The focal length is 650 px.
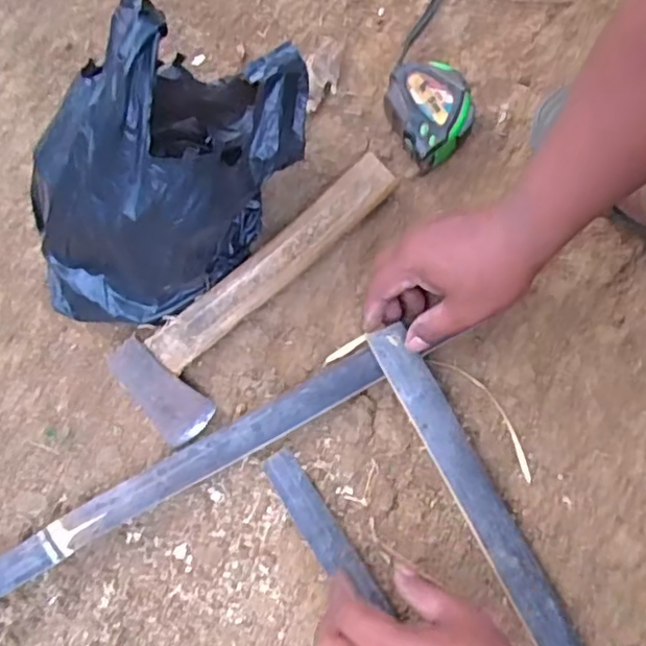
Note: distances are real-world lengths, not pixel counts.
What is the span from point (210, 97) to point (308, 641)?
432 millimetres

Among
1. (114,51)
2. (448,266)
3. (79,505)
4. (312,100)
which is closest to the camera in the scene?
(114,51)

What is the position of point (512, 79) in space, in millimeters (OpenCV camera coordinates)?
(167, -214, 575)

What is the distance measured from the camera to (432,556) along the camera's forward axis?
0.49m

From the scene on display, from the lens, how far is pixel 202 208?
0.43 meters

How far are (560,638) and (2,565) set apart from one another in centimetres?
40.1

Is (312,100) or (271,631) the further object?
(312,100)

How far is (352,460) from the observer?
50.5cm

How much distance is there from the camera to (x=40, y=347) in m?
0.53

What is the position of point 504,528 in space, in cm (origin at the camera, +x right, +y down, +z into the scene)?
(13.1, 14.9, 47.0)

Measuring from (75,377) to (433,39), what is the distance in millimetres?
428

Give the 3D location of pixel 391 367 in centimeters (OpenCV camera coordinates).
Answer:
(5.2, 3.4, 49.7)

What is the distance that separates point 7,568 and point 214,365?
0.680 ft

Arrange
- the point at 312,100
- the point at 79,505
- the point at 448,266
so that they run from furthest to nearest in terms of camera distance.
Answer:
the point at 312,100, the point at 79,505, the point at 448,266

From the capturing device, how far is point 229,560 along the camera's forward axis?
49.3 cm

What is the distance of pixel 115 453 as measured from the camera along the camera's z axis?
0.51m

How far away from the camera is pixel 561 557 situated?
485 millimetres

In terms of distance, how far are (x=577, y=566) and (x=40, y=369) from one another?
44.4 cm

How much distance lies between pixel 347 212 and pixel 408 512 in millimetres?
240

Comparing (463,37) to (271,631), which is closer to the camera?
(271,631)

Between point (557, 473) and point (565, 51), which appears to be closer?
point (557, 473)

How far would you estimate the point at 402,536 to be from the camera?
0.49 meters

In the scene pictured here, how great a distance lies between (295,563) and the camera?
0.49 m
